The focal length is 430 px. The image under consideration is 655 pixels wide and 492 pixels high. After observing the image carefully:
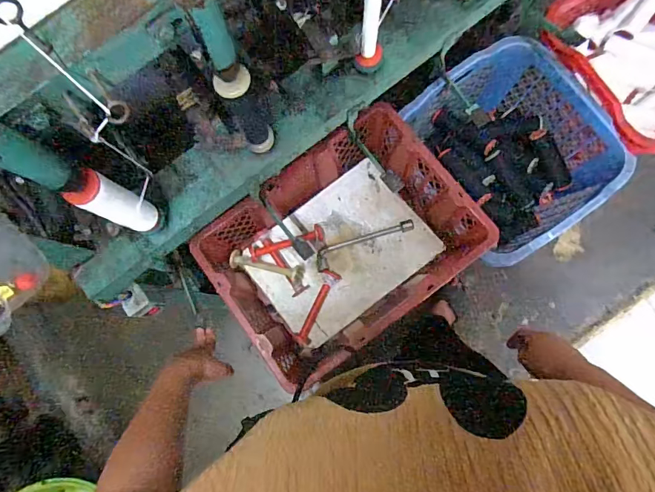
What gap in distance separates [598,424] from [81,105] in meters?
0.449

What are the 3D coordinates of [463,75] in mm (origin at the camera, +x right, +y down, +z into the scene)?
(308, -392, 1003)

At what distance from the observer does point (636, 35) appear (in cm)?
101.3

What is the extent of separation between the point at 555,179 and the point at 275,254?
0.680m

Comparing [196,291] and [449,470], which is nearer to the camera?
[449,470]

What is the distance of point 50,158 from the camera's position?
38.2cm

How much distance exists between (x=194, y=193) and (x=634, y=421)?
1.841ft

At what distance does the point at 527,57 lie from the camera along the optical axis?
968 millimetres

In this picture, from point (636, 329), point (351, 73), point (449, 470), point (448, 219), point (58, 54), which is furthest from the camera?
point (636, 329)

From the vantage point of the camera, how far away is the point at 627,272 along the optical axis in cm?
127.7

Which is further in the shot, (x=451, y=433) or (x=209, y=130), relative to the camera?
(x=209, y=130)

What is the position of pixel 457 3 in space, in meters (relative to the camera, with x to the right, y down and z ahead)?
(0.194, -0.367, 0.661)

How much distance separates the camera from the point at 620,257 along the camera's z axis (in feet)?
4.200

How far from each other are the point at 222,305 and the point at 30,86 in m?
0.490

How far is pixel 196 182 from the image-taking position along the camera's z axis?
2.057ft

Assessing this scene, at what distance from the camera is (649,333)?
127.6 centimetres

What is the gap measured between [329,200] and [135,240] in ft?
1.393

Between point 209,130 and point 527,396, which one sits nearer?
point 527,396

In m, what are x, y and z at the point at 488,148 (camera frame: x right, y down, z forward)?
(0.369, -0.225, 1.012)

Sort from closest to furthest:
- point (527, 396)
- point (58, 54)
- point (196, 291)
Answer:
1. point (527, 396)
2. point (58, 54)
3. point (196, 291)

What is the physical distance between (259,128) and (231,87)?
0.139 meters

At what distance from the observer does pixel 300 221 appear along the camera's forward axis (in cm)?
90.1

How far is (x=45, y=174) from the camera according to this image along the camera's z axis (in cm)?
38.4
